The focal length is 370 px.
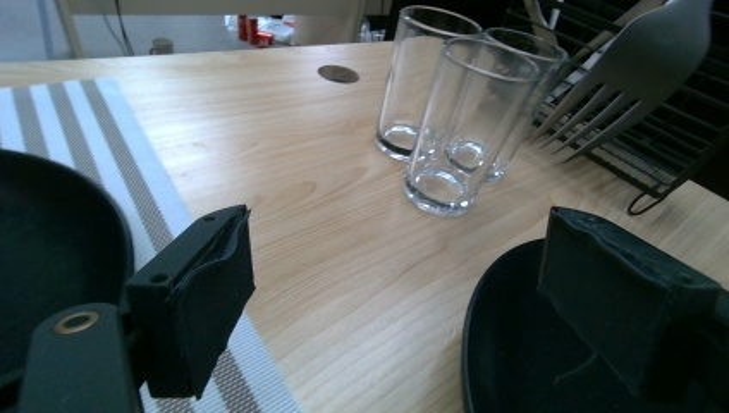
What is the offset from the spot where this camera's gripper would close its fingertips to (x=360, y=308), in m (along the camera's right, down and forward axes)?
(-0.012, 0.049, 0.093)

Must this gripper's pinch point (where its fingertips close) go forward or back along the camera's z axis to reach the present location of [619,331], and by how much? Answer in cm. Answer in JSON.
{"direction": "back", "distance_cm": 4.3}

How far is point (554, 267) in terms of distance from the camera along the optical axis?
3.54 inches

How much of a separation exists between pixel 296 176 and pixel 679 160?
35.2 cm

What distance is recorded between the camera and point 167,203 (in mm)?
236

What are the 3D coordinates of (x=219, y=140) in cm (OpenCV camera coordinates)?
(-11.5, -5.2, 29.6)

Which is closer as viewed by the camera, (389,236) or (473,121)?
(473,121)

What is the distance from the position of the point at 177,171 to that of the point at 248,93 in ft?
0.437

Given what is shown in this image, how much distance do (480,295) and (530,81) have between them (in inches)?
4.82

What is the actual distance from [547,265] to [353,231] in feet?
0.541

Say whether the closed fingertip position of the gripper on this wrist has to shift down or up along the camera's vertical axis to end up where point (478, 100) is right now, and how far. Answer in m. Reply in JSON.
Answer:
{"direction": "up", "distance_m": 0.069}

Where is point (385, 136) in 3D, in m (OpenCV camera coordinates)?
(0.019, -0.059, 0.321)

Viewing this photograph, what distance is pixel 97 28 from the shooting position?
1425 mm

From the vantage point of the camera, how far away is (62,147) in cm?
25.6

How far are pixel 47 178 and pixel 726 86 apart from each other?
0.503 meters

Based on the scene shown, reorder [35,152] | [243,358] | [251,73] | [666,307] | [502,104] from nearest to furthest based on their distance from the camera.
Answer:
[666,307], [243,358], [502,104], [35,152], [251,73]

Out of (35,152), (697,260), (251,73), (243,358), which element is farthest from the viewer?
(251,73)

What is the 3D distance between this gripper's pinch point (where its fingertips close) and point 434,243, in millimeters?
148

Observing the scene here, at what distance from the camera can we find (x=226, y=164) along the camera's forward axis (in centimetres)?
27.6

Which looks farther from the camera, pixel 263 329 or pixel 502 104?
pixel 502 104

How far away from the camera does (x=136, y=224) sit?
219 mm

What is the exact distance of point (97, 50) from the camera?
1491mm

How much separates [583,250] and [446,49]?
7.12 inches

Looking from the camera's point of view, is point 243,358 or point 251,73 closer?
point 243,358

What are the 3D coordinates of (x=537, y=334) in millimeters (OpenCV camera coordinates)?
(92, 68, 197)

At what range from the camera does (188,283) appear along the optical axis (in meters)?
0.063

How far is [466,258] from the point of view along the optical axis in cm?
25.0
